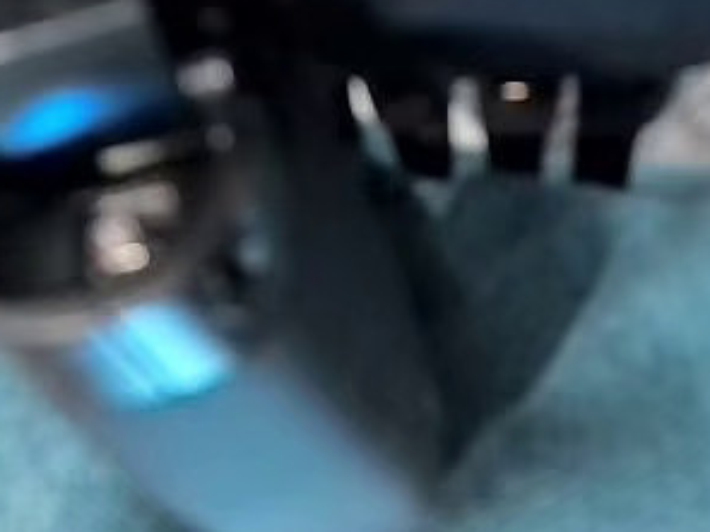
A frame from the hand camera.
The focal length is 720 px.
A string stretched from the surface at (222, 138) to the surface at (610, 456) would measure 72 millimeters.
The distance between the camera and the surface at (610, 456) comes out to 102 millimeters.
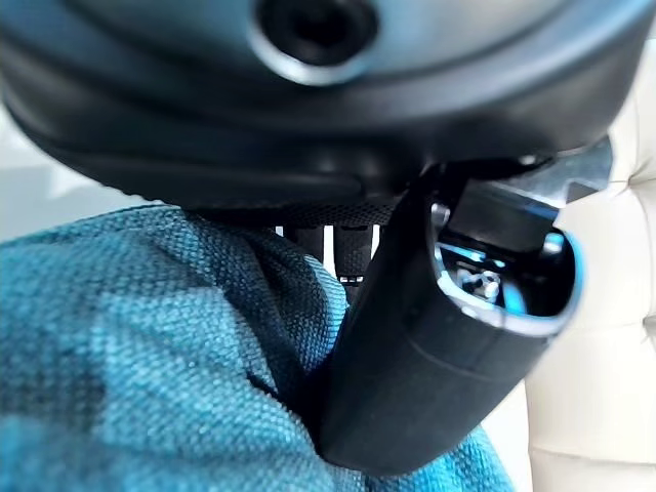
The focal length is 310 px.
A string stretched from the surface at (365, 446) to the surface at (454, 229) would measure 50 millimeters.
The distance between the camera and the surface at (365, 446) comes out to 67 millimeters.
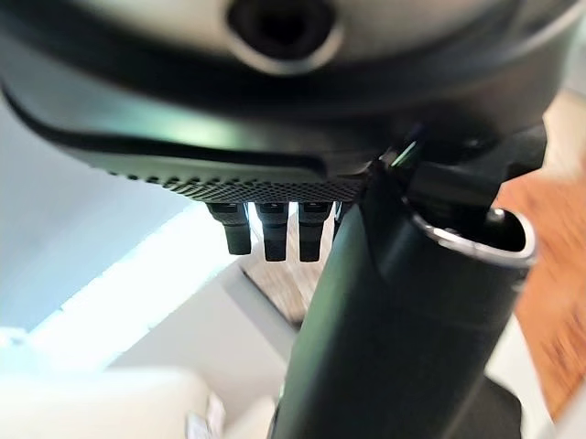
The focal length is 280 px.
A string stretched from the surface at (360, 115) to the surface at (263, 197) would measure 53 millimeters.
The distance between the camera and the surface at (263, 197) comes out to 97 millimeters.
